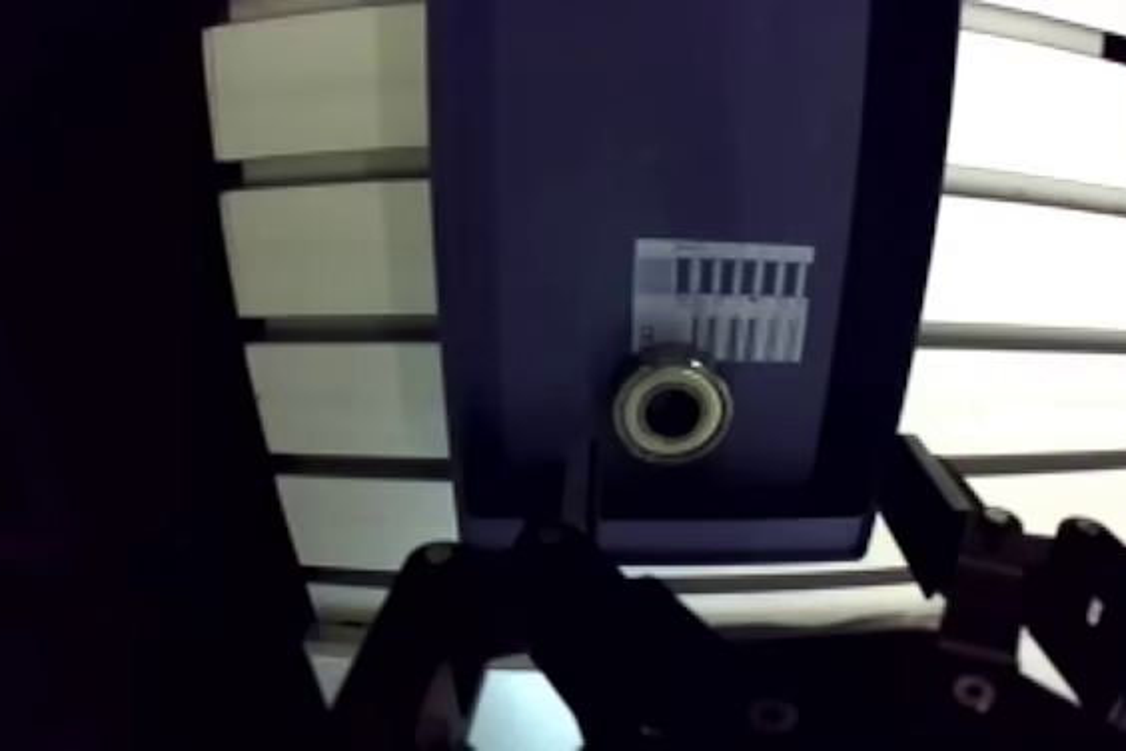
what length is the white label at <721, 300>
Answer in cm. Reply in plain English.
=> The true length of the white label at <721, 300>, not its pixel size, is 5.0cm.
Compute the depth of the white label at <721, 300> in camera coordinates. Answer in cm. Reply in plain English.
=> In this image, the depth of the white label at <721, 300> is roughly 21.3cm.
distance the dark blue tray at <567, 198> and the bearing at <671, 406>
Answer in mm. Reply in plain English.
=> The distance separating the dark blue tray at <567, 198> and the bearing at <671, 406> is roughly 67mm.
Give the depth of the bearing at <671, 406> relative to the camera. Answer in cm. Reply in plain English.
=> Looking through the camera, the bearing at <671, 406> is about 22.3cm away.
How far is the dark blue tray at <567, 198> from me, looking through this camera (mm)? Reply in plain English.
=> From where the picture was taken, the dark blue tray at <567, 198> is about 200mm away.
